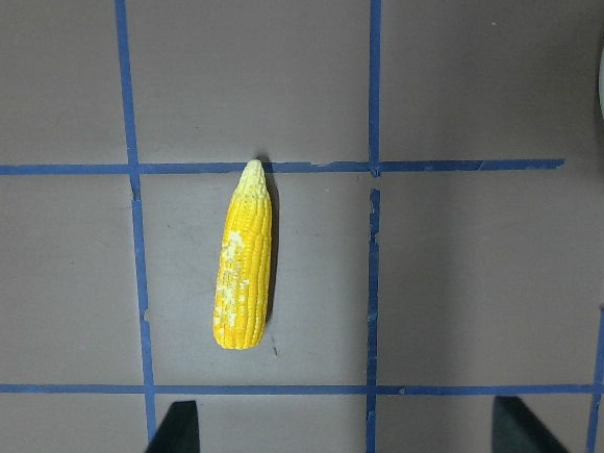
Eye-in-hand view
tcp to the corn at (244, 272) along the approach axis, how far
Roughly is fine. I'd say 30 cm.
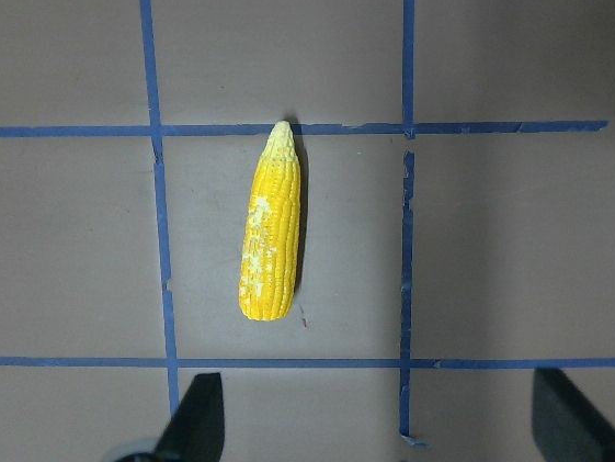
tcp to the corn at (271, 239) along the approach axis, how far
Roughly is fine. I'd say 30 cm.
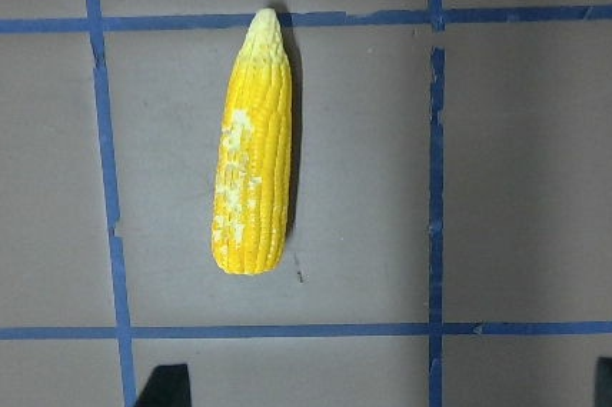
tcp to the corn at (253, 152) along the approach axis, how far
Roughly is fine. I'd say 23 cm.
